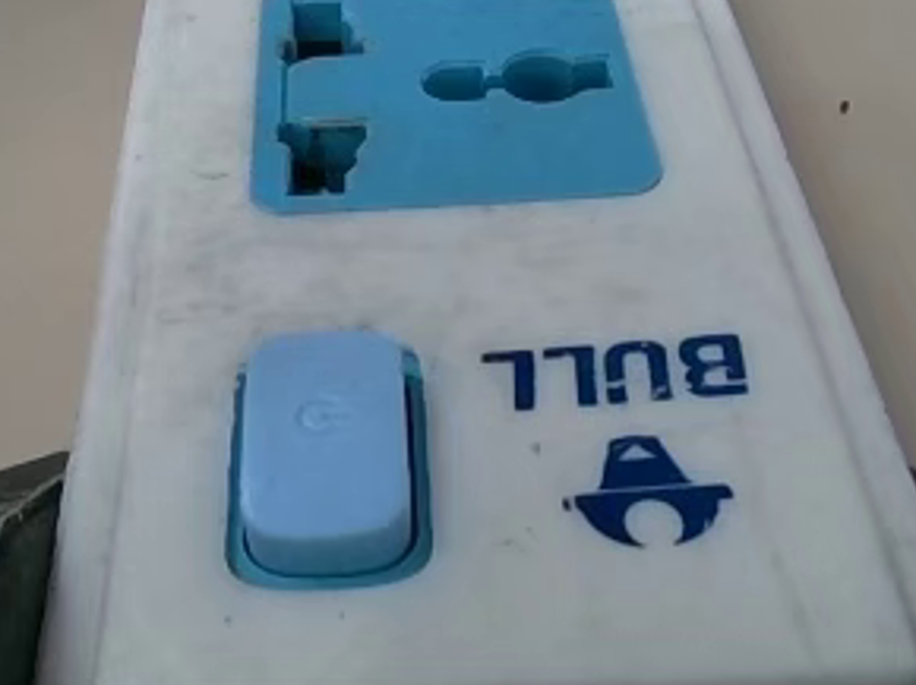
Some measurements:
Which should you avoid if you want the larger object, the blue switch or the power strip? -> the blue switch
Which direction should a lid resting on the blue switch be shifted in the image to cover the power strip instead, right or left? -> right
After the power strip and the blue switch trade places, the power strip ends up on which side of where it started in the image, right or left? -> left
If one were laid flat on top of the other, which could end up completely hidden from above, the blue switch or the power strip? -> the blue switch
